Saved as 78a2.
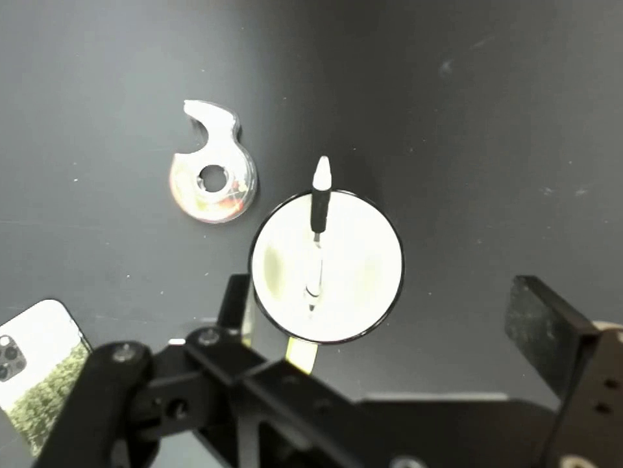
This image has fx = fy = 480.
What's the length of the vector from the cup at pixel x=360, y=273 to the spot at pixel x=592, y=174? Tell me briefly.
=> Around 23.7 cm, point to point.
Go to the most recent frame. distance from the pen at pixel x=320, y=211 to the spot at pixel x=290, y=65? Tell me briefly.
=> Just about 15.3 cm.
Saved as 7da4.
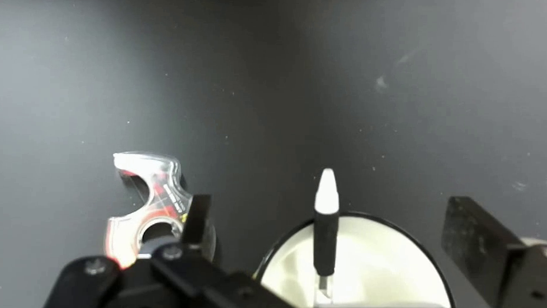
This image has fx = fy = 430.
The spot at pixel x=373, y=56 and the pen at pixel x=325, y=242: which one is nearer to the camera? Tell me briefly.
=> The pen at pixel x=325, y=242 sits closer.
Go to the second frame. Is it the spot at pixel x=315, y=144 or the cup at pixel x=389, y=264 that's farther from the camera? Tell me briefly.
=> I'd go with the spot at pixel x=315, y=144.
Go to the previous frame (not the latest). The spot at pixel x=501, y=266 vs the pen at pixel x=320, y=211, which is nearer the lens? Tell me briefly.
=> Going with the pen at pixel x=320, y=211.
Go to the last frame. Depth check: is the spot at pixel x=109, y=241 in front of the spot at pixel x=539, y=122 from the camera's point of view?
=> Yes
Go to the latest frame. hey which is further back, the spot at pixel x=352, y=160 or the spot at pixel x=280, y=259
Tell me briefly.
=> The more distant is the spot at pixel x=352, y=160.
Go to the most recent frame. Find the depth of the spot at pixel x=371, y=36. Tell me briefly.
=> 36.4 cm or so.
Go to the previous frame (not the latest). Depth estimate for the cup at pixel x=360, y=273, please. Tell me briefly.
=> 29.5 cm from the camera.
